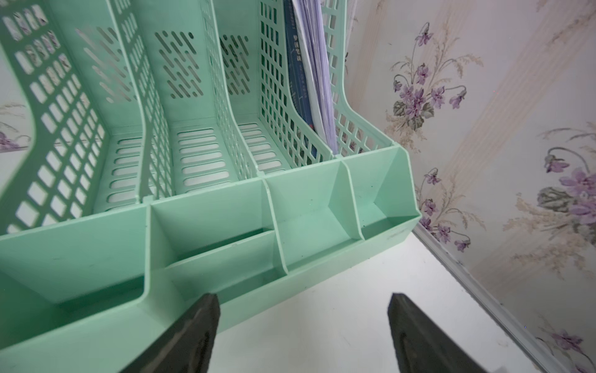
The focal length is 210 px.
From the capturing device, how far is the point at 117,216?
13.5 centimetres

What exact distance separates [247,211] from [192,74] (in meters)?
0.260

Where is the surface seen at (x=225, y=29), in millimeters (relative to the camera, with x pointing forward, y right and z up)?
(312, -110, 218)

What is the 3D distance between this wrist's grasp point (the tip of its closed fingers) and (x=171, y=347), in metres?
0.050

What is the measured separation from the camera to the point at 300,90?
244 mm

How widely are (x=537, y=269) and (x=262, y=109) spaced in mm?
418

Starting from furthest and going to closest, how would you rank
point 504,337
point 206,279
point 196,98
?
1. point 196,98
2. point 504,337
3. point 206,279

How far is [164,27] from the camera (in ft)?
0.921

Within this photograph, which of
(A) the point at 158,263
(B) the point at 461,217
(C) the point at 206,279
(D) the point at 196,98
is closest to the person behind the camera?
(A) the point at 158,263

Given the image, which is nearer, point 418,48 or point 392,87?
point 418,48

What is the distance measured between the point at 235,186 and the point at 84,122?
0.226 meters

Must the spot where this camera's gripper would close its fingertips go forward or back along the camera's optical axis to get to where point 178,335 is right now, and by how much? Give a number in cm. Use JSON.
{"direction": "back", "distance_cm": 2.4}

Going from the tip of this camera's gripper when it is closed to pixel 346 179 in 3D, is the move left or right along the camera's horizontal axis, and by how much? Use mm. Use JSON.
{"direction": "right", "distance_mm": 46}

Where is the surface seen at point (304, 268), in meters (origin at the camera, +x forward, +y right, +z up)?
(0.175, 0.005, -0.064)

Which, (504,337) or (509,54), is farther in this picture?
(509,54)

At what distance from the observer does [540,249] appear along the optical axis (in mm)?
219

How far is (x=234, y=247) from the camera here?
0.157 meters

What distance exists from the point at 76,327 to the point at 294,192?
154mm

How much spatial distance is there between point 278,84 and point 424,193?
0.885 feet

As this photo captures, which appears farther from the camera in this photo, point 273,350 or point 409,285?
point 409,285

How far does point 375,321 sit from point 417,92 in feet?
0.965

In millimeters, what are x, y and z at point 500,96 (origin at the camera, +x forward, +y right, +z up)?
(231, 224, 92)

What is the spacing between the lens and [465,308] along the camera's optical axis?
8.23 inches

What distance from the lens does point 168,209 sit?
14.8 centimetres

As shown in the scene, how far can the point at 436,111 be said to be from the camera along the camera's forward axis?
0.293 m

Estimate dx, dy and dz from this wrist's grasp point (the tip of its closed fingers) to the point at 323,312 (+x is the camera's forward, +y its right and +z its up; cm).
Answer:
(9.7, 2.2, -5.8)

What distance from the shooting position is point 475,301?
216mm
